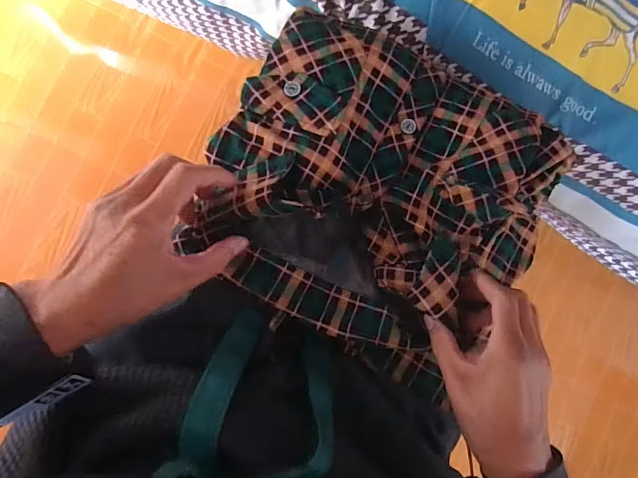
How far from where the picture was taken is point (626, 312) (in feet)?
3.33

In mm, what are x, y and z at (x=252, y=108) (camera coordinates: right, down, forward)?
(-57, -117, 391)

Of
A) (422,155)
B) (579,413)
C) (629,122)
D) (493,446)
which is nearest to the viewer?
(493,446)

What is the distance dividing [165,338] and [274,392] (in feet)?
0.37

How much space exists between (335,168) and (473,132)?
0.13 m

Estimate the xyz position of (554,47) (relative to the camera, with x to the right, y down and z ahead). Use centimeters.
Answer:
(25.9, -21.2, 44.8)

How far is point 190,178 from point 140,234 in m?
0.05

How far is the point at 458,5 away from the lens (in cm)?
44.6

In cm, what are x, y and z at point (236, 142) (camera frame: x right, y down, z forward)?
(-7.1, -8.6, 39.1)

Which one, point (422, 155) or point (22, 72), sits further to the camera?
point (22, 72)

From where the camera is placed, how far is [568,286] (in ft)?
3.25

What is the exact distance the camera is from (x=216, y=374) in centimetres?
37.5

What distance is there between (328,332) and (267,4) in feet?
1.24

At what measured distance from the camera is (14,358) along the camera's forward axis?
0.31 m

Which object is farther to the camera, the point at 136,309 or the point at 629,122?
the point at 629,122

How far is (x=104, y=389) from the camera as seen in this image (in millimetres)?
385

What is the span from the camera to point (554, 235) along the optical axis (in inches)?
37.70

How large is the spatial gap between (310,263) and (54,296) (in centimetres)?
18.4

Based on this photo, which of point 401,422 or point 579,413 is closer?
point 401,422

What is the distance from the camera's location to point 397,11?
0.46 m

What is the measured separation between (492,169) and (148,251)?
0.941 ft

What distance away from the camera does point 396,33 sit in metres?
0.47

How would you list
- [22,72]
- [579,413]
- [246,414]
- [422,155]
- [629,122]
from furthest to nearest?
[579,413] > [22,72] > [629,122] > [422,155] > [246,414]
